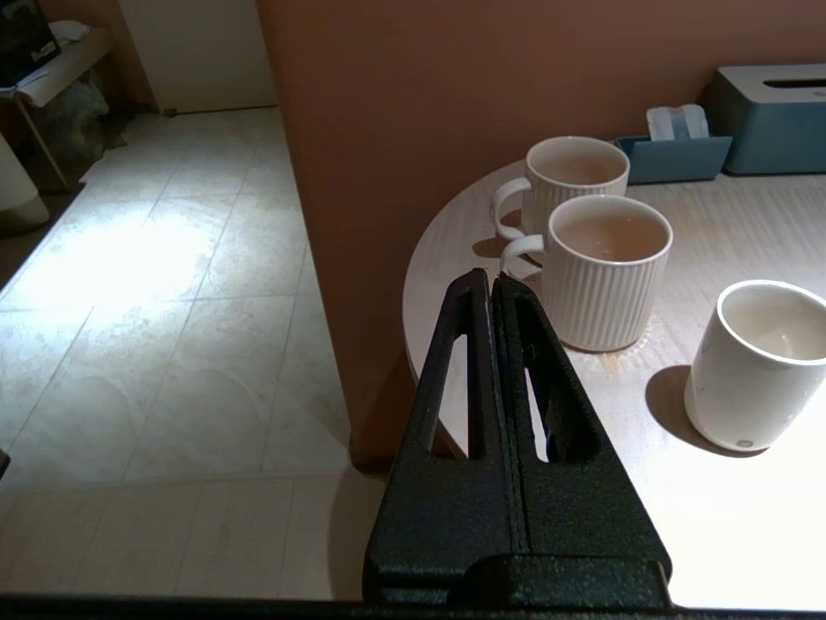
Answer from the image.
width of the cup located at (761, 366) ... 2.9 in
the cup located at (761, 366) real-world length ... 4.6 in
